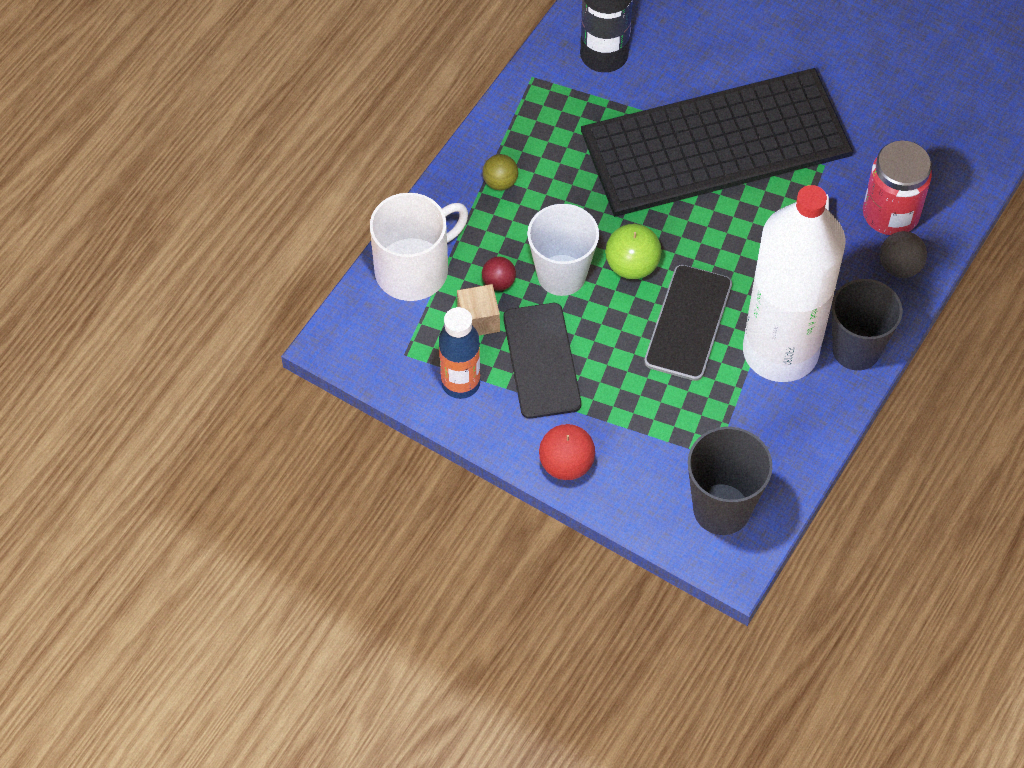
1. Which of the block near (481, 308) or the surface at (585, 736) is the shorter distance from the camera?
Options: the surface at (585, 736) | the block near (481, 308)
the block near (481, 308)
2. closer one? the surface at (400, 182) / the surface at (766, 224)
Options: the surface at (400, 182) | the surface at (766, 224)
the surface at (766, 224)
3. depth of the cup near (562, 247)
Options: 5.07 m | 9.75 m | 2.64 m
2.64 m
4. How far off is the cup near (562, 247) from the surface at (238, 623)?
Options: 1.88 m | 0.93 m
0.93 m
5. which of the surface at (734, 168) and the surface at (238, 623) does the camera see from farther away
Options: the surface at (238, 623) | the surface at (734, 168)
the surface at (238, 623)
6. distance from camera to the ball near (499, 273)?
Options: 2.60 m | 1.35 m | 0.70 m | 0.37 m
2.60 m
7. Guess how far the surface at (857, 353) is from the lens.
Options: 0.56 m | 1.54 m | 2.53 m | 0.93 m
2.53 m
